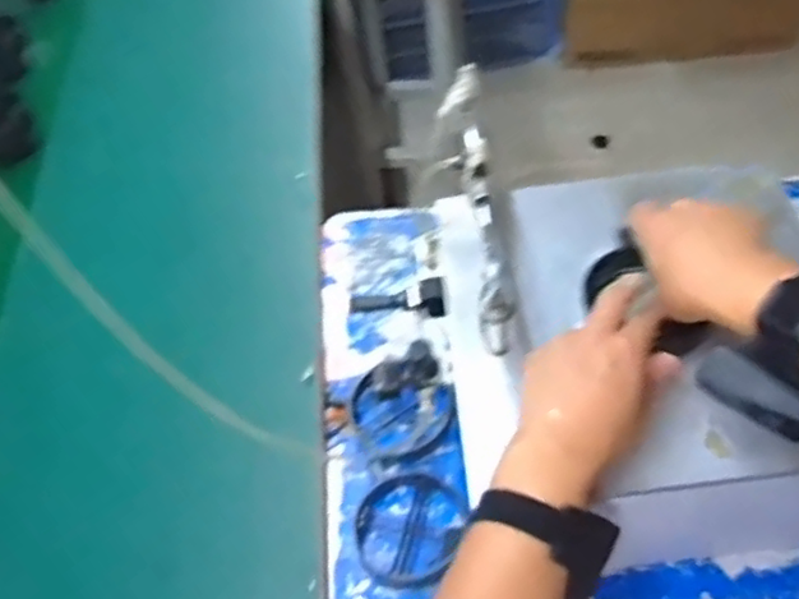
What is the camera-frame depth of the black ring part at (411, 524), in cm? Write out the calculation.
Edge pixels: (411, 471), (410, 590)
Real size across the line of sight: about 10.4 cm
Apparent size = sqrt((411 - 410)^2 + (590 - 471)^2) = 119 px
Focal length: about 780 px
Distance from the camera = focal length * real size / apparent size = 780 * 10.4 / 119 = 68.2 cm
